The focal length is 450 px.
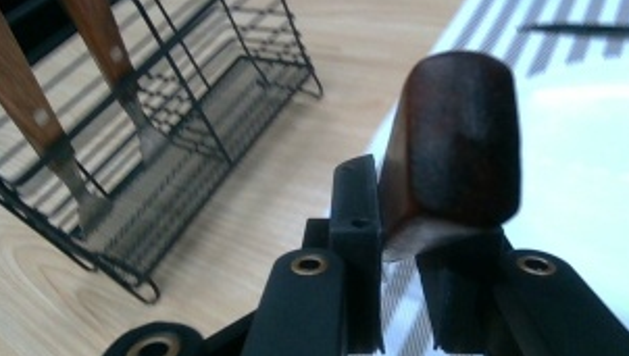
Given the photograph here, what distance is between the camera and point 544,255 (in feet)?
0.239

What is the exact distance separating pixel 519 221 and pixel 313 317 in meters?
0.217

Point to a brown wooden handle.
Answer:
(453, 140)

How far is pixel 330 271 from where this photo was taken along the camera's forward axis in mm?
72

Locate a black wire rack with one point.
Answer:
(213, 90)

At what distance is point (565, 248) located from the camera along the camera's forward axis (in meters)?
0.227

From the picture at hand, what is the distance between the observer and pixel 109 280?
0.315m

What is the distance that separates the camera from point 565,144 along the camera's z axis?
10.55 inches

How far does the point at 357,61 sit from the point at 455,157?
353 millimetres

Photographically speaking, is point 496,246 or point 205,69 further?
point 205,69

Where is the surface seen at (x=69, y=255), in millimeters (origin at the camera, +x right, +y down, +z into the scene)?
(-166, 53, 323)

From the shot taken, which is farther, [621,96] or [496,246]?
[621,96]

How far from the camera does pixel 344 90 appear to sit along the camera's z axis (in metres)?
0.374

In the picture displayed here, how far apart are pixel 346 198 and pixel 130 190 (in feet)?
1.021

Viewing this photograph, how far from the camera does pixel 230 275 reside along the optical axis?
0.286 meters

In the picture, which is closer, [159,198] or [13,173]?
[159,198]

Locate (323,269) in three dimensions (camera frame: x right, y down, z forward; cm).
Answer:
(0.2, 1.5, 7.3)

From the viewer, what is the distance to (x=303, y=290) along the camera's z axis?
0.068 metres

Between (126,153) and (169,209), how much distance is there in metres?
0.097
